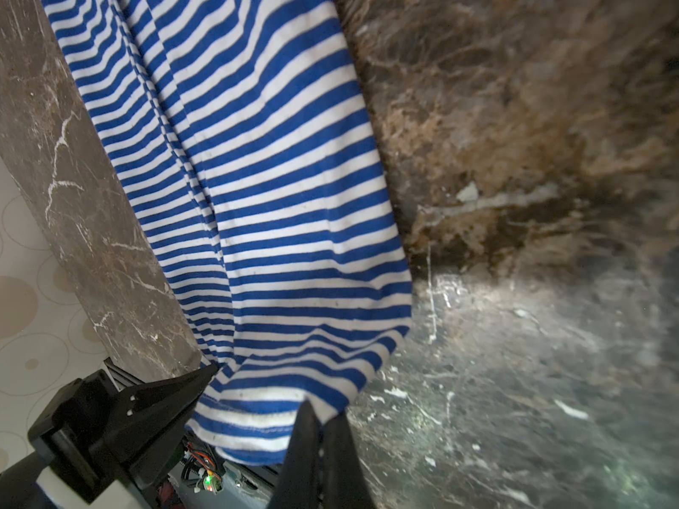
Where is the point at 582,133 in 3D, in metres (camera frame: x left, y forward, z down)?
(-0.067, 0.083, -0.031)

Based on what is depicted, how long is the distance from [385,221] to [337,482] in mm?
82

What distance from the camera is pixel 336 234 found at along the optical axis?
123mm

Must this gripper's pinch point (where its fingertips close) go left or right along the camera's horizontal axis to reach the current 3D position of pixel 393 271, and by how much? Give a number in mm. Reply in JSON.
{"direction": "right", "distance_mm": 28}

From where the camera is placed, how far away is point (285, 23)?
10.0cm

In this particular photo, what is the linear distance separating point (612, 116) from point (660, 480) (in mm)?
118

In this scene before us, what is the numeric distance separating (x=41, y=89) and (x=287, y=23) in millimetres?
316

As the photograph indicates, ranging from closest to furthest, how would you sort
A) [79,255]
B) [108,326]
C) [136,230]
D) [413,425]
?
[413,425], [136,230], [79,255], [108,326]

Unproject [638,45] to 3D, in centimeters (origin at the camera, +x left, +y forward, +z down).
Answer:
(-7.1, 7.2, -4.7)

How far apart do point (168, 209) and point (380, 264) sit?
0.15 m

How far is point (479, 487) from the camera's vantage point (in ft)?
0.50

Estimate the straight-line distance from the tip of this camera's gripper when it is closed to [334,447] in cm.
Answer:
2.3

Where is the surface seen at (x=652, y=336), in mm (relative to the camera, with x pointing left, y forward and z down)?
(-94, 93, 23)

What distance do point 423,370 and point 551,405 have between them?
0.05m

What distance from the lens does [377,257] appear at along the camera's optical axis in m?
0.12

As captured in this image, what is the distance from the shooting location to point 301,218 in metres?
0.13

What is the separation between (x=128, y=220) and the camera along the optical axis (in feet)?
0.85

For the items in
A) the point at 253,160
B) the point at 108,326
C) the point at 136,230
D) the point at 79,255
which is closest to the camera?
the point at 253,160

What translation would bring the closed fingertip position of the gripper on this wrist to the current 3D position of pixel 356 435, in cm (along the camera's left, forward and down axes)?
(-1.6, 9.9, 6.4)

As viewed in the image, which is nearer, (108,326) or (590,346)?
(590,346)

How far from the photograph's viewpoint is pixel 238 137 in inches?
5.30

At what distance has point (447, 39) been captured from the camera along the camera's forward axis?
90 millimetres

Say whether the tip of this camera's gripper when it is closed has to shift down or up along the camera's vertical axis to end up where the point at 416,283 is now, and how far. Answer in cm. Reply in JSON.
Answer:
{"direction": "up", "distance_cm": 3.8}

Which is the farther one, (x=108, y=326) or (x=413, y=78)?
(x=108, y=326)

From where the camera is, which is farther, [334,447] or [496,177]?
[496,177]

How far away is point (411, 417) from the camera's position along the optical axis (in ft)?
0.52

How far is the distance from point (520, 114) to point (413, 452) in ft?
0.55
